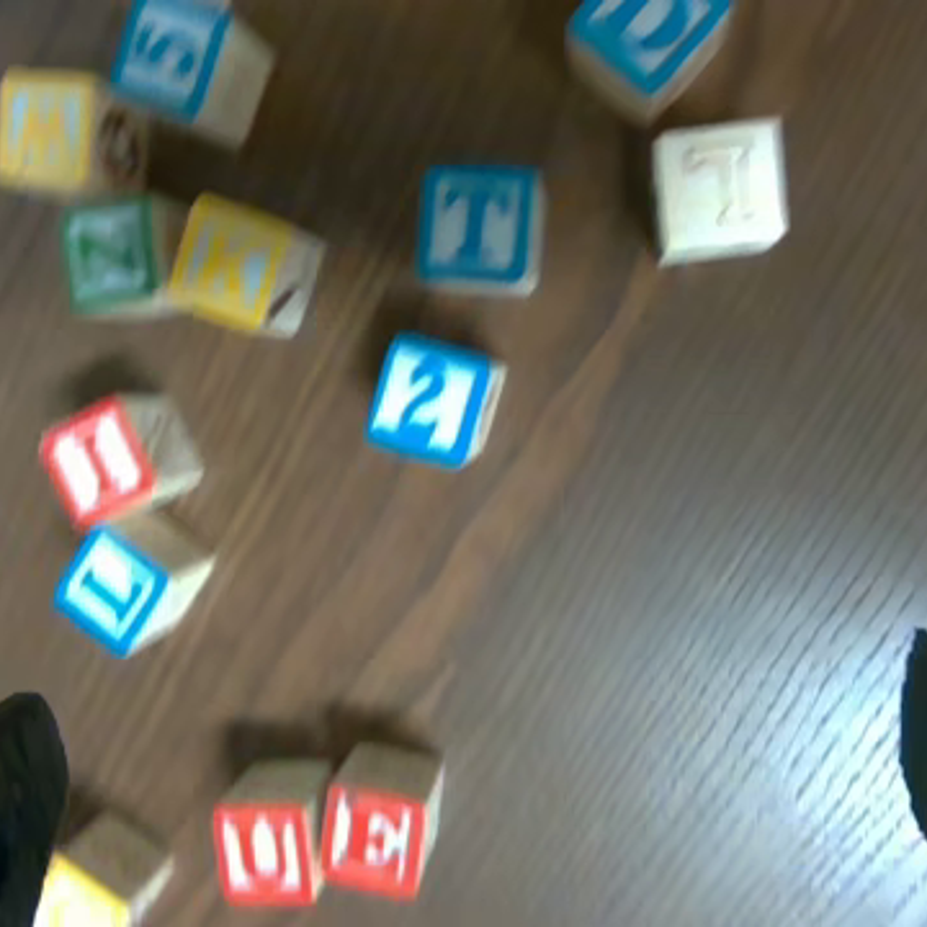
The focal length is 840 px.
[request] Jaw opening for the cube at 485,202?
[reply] 3.3 cm
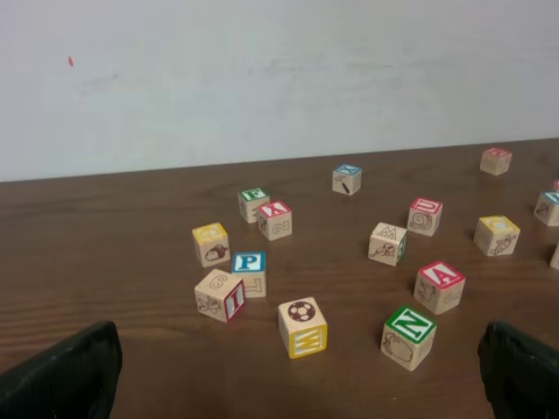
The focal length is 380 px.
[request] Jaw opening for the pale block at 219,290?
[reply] 4.6 cm
